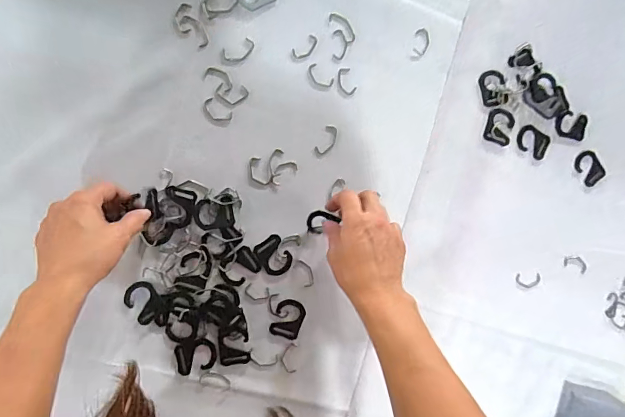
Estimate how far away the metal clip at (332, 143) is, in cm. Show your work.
Endpoints: (334, 125), (318, 157)
Actual size: about 4.1 cm
Size in the image = sqrt((334 - 318)^2 + (157 - 125)^2) = 36 px
Focal length: about 410 px
Distance from the camera = focal length * actual size / size in the image = 410 * 4.1 / 36 = 46.7 cm
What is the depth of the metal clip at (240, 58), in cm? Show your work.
Endpoints: (222, 59), (254, 44)
Actual size: about 4.0 cm
Size in the image = sqrt((254 - 222)^2 + (59 - 44)^2) = 35 px
Distance from the camera = focal length * actual size / size in the image = 410 * 4.0 / 35 = 46.9 cm
